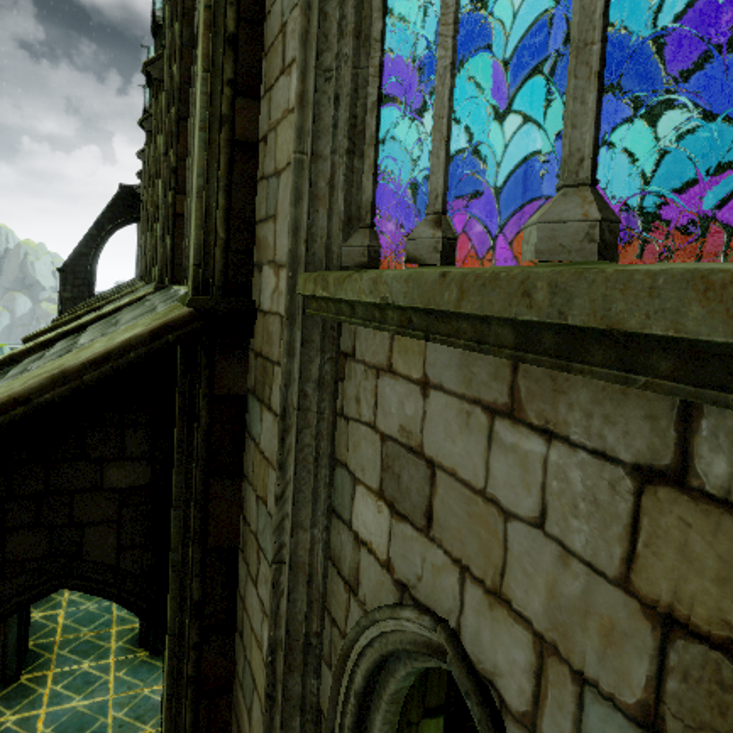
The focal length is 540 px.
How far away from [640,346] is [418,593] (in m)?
1.85

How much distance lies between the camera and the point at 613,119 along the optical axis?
1927 centimetres

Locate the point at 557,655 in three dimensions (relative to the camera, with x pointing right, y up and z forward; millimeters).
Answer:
(618, -932, 1903)

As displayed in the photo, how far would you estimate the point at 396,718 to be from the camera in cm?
352

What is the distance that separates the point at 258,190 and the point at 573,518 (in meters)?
3.68

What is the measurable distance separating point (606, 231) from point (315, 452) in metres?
2.52

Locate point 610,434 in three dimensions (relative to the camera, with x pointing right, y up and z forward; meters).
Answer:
(0.71, -0.19, 1.66)

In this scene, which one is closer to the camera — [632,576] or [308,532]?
[632,576]

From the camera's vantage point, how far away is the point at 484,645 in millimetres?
2249

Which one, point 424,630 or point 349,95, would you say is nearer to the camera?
point 424,630

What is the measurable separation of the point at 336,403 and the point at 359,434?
40cm

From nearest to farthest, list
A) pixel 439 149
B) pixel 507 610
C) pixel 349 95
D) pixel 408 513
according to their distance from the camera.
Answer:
pixel 507 610 < pixel 439 149 < pixel 408 513 < pixel 349 95

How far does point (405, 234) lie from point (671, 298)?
2.85m

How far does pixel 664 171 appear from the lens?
1860 centimetres

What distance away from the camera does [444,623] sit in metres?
2.47

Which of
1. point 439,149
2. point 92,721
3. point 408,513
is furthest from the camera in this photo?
point 92,721

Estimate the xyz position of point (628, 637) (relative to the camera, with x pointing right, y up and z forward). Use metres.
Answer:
(0.73, -0.75, 1.63)

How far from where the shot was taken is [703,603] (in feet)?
4.69

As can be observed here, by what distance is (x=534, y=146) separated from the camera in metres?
19.9

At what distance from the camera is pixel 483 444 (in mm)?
2222

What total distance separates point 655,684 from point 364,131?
308 centimetres

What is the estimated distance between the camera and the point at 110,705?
953 cm

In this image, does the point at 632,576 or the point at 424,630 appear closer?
the point at 632,576
